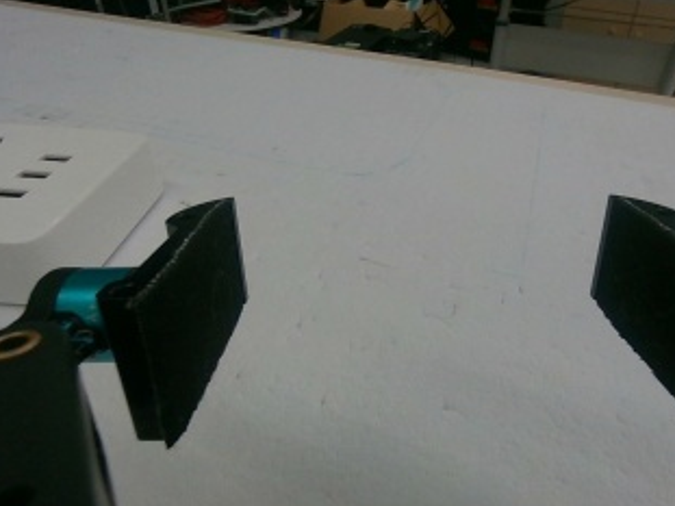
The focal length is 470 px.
the surface at <211, 283> distance to camera	3.7 in.
farther from lens, the surface at <415, 176> or the surface at <617, 24>	The surface at <617, 24>.
the surface at <322, 116> depth estimate	12.6 in.
the surface at <487, 18> z-depth	98.1 in.
depth at the surface at <378, 135>	11.6 in.
